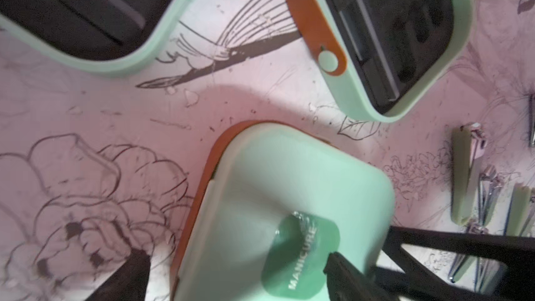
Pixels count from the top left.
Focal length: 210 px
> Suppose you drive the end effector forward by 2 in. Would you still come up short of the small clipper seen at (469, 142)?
Yes
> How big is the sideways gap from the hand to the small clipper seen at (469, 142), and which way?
Probably 18.3 cm to the right.
